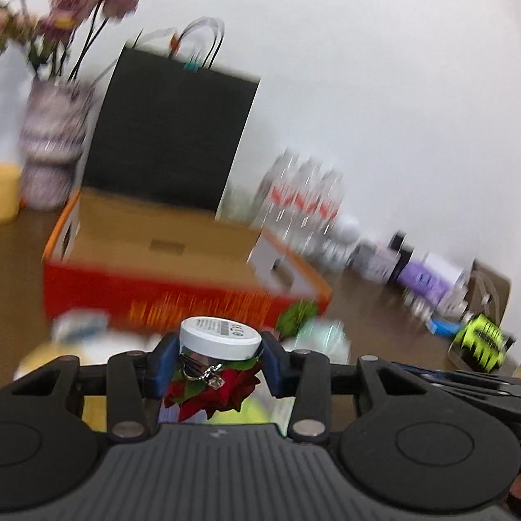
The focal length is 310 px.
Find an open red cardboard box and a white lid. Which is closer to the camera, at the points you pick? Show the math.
Open red cardboard box: pixel (180, 292), depth: about 29.8 cm
White lid: pixel (219, 335), depth: about 11.9 cm
Comparison: 11.9 < 29.8
Closer: white lid
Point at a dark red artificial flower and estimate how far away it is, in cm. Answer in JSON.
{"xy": [217, 393], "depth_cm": 12.1}
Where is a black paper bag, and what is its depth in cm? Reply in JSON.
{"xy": [172, 139], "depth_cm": 50.5}
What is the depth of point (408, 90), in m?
0.624
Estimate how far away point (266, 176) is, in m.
0.668
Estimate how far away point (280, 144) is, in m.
0.651
